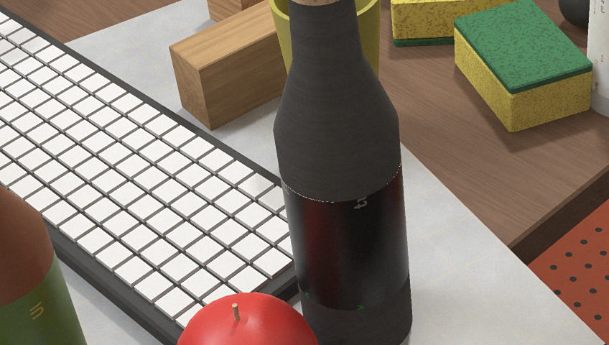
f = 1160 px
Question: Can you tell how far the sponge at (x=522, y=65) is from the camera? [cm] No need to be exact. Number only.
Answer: 74

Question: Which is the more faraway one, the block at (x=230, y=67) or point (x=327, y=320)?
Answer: block at (x=230, y=67)

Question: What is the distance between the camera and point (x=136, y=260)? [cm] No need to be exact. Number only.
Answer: 67

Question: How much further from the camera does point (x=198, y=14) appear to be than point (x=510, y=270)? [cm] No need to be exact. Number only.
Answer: 24

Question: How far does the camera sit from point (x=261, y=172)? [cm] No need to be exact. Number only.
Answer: 72

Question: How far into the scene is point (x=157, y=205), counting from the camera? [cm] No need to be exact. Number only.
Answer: 71

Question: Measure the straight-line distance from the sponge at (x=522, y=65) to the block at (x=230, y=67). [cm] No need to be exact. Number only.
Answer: 19

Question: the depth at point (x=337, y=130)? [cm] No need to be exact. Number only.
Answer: 52

